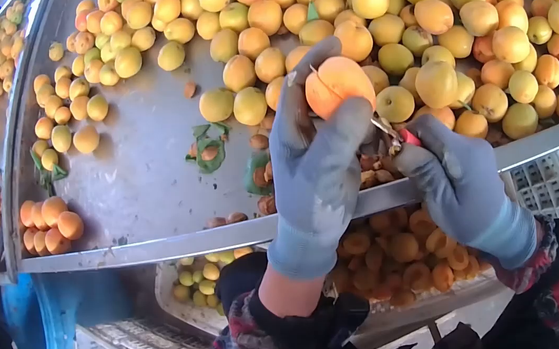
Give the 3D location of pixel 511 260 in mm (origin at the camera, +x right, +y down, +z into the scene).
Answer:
(179, 76, 203)

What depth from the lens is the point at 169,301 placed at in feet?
2.65

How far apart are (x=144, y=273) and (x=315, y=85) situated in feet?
3.25

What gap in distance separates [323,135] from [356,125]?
0.069 feet

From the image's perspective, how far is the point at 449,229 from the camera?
21.4 centimetres

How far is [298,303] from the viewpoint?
250 mm

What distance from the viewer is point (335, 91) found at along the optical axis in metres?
0.19

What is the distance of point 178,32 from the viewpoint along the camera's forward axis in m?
0.47

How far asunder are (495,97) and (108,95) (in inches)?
24.71

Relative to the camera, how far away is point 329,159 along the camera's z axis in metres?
0.19

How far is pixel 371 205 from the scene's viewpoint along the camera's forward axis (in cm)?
36.0

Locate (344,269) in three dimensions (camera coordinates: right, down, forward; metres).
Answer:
(0.119, 0.183, 0.590)

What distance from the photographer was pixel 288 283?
0.24 m

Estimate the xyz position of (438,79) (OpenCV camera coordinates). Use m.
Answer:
(0.158, -0.094, 0.286)

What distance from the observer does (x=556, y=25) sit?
276mm

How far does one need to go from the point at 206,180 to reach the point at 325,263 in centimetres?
24.2

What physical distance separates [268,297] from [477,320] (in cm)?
65.2

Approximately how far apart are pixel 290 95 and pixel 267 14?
26.3cm
